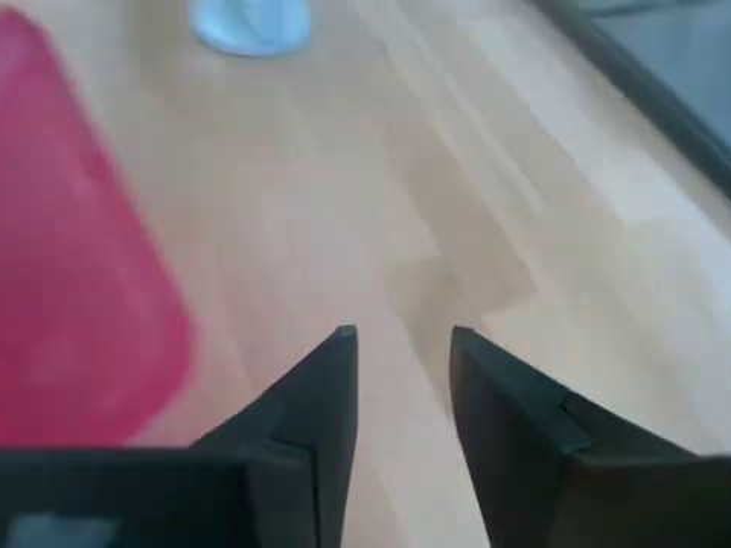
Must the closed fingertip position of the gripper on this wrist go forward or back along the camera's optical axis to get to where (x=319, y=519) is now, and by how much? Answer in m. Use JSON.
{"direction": "back", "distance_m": 0.046}

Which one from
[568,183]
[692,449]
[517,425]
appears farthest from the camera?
[568,183]

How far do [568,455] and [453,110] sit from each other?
0.382 metres

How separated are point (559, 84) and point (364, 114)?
0.187 metres

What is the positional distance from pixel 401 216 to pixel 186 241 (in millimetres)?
139

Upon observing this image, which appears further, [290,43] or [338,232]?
[290,43]

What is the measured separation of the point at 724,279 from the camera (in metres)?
0.337

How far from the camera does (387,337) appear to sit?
0.935 feet

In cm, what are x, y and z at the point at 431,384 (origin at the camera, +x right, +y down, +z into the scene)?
(3.6, 6.0, 27.2)

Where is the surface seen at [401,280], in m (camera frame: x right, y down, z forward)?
(0.022, 0.004, 0.307)

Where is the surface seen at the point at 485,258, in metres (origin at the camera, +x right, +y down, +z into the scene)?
(0.077, -0.010, 0.324)

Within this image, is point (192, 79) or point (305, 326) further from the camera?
point (192, 79)

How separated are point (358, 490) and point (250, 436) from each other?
194 millimetres

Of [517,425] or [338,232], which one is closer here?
[517,425]

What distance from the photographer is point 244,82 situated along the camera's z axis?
39.6 cm

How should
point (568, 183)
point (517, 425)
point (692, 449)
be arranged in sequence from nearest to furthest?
1. point (517, 425)
2. point (692, 449)
3. point (568, 183)

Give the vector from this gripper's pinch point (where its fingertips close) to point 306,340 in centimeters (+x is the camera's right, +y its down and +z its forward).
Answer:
(-4.2, 1.8, 16.9)

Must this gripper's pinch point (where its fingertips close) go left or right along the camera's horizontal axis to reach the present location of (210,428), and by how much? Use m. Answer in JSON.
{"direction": "left", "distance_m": 0.086}

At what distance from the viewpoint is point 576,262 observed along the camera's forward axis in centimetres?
33.1

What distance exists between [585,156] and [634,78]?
0.383 feet

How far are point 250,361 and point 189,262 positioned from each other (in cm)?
7.6

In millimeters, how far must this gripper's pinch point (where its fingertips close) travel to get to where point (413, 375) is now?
169

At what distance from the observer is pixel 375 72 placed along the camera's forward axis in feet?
1.387

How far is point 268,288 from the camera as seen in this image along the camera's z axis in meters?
0.294

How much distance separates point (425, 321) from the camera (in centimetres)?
29.3

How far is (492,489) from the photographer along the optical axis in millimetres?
83

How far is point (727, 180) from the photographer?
39.2cm
